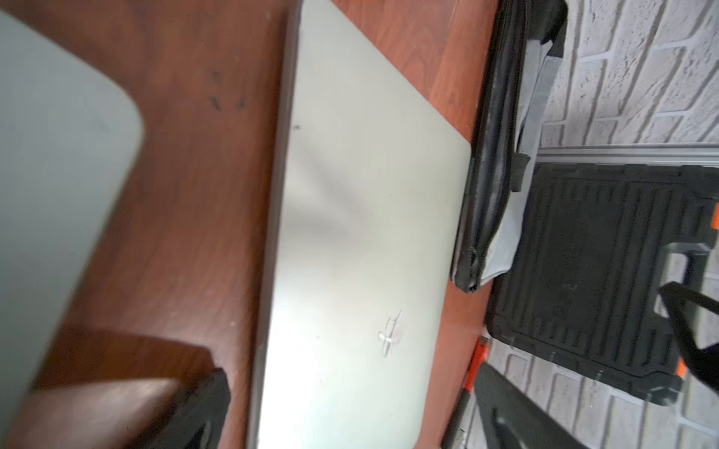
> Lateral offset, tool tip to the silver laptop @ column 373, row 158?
1.0cm right
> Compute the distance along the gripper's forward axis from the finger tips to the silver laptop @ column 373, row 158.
7.6cm
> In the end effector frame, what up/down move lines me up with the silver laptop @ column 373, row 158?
5.8cm up
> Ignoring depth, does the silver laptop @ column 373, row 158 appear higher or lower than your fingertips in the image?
higher
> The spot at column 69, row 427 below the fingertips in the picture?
yes
